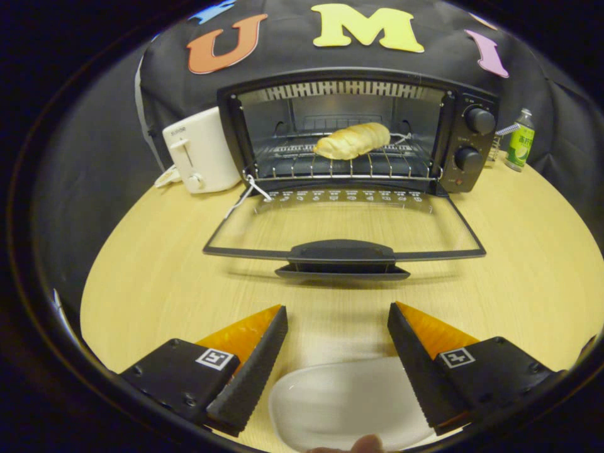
(1) How far back from the lens is pixel (250,194) (centimeters)? Format: JSON
Solution: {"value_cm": 27.2}
(2) Quick check: how far is pixel (250,194) from pixel (326,378) (centimeters)? Format: JSON
Solution: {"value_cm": 25.3}
(3) how far away is pixel (249,208) from pixel (179,314)
(in centimeters) Format: JSON
Solution: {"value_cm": 17.5}
(4) Pixel (348,318) vs pixel (326,378), which is nearer the lens? Format: JSON
Solution: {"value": "pixel (326,378)"}
(5) How far away does pixel (179,314) sit from the point where this was shot (centimeters)? Format: JSON
Solution: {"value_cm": 16.8}
